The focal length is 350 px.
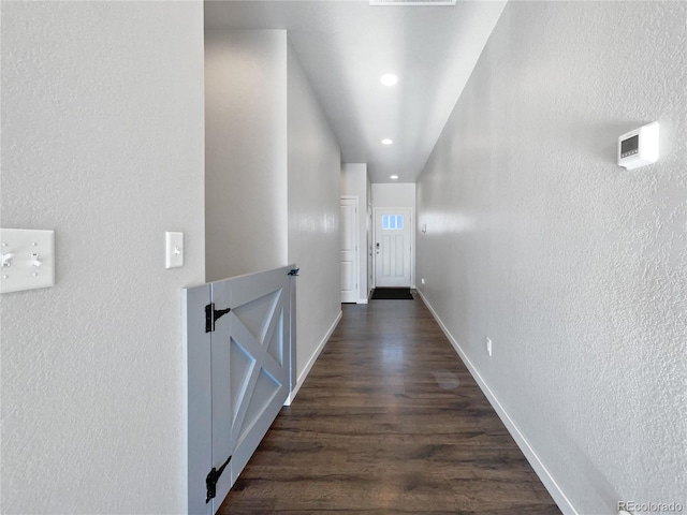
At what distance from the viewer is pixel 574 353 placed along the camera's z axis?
4.35 feet

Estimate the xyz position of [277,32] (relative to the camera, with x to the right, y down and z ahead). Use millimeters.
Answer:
(-450, -1532, 2352)

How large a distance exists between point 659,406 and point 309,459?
1.47 metres

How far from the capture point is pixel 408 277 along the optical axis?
834cm

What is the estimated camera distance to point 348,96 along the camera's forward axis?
335 cm

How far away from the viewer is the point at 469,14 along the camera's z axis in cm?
212

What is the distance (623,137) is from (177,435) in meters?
1.67

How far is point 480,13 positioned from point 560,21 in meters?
0.89

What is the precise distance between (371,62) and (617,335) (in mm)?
2475

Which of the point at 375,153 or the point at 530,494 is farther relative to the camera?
the point at 375,153

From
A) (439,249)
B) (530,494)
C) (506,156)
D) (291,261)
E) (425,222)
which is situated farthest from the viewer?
(425,222)

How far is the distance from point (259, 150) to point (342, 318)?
3154 millimetres

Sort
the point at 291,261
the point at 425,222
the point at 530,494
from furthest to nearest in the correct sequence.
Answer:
the point at 425,222
the point at 291,261
the point at 530,494

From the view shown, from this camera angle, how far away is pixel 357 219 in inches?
241

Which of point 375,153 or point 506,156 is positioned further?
point 375,153

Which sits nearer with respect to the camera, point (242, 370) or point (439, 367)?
point (242, 370)

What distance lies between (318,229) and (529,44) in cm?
226

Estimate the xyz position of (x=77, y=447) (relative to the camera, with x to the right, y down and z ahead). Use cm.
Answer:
(-58, 41, 75)

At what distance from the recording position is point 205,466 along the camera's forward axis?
4.18 feet

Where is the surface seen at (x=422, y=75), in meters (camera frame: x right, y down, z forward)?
(0.66, -1.53, 2.90)

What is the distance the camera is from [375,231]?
8211mm

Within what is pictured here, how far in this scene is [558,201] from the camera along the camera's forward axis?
1432mm

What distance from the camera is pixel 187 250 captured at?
118 centimetres
